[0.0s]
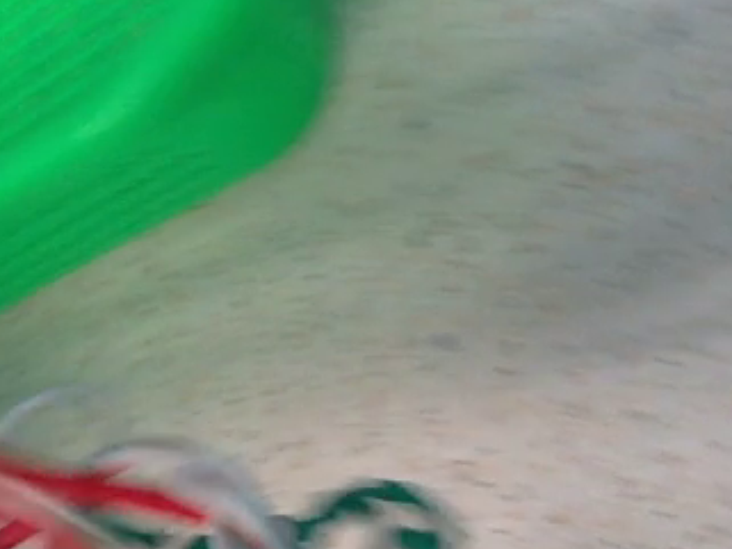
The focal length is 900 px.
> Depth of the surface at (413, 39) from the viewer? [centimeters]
28.1
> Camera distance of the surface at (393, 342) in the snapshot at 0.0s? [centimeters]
25.6
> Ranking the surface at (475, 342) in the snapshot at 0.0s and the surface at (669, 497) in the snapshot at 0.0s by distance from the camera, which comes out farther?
surface at (475, 342) in the snapshot at 0.0s
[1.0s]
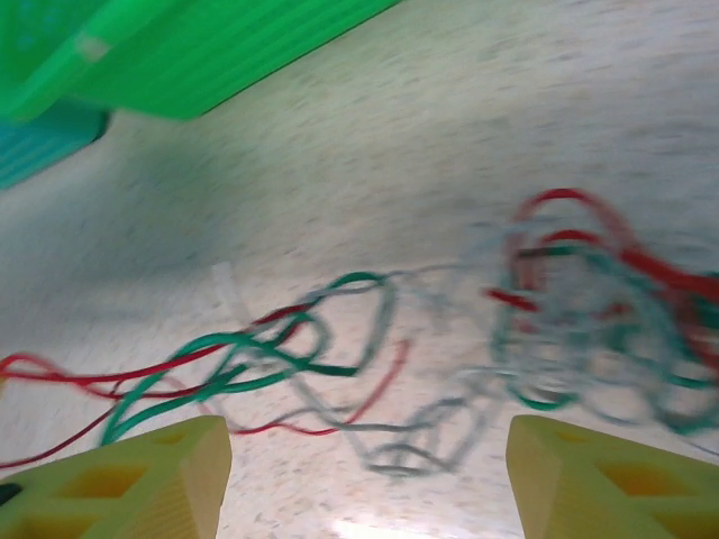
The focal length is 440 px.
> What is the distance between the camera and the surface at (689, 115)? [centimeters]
14.6
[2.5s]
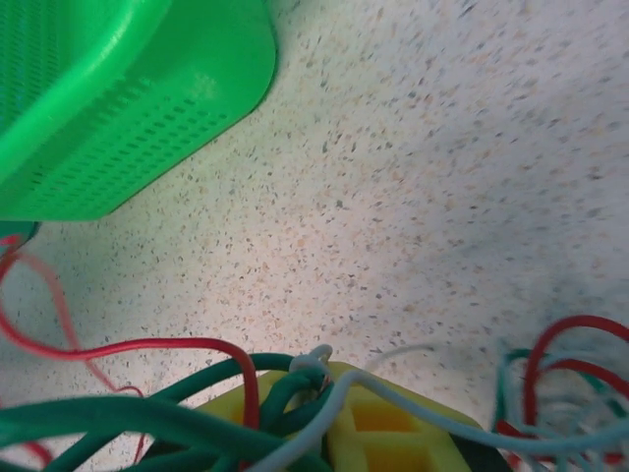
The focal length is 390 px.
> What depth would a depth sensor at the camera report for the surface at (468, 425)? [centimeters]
6.2
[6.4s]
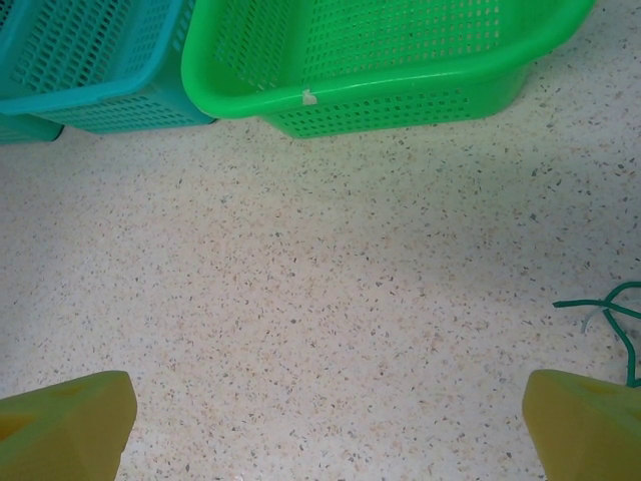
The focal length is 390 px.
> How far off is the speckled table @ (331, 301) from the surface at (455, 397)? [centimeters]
10.5
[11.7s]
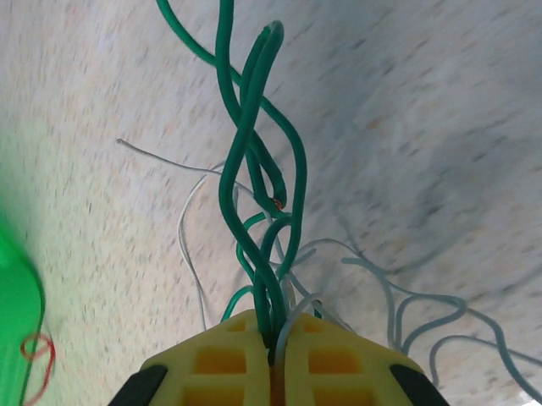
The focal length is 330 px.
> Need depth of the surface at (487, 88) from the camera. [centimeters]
10.5
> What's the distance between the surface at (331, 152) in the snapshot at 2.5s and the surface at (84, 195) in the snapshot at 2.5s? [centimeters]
15.4
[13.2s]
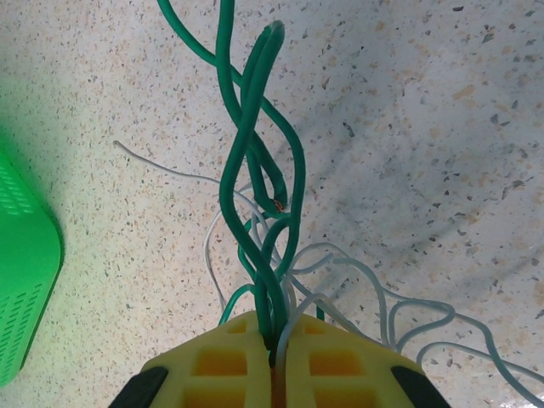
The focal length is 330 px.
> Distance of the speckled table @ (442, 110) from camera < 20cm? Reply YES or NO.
YES.
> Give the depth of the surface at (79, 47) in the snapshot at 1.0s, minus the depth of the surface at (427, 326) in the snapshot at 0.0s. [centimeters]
-8.8
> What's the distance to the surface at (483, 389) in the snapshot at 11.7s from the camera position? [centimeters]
11.4
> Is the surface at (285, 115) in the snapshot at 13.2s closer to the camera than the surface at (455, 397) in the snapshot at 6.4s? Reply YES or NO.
YES.
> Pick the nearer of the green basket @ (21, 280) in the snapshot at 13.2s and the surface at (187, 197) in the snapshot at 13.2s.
surface at (187, 197) in the snapshot at 13.2s
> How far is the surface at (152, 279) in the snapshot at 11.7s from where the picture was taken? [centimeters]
20.0
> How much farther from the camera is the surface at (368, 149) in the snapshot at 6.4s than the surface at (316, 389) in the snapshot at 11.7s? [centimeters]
25.9
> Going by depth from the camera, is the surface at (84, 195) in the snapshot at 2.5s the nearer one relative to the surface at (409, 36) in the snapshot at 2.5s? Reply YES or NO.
NO.
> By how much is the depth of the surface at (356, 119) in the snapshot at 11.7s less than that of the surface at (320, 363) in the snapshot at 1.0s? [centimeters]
8.2
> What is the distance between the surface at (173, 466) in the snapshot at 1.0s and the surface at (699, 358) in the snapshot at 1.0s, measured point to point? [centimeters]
15.3
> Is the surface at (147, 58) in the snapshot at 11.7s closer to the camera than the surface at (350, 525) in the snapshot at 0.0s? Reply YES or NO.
YES.
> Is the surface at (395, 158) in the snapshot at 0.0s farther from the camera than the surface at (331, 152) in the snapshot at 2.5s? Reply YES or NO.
YES.
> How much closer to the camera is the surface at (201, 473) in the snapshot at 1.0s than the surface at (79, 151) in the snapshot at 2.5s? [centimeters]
11.0
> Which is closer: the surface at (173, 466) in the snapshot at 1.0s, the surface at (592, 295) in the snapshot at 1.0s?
surface at (173, 466) in the snapshot at 1.0s
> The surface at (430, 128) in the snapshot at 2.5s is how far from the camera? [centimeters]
16.5
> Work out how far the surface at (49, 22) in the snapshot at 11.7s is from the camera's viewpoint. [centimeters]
23.1
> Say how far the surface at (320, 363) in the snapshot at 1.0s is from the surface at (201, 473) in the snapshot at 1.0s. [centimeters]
13.1
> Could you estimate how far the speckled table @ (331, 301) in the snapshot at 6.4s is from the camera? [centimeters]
29.0
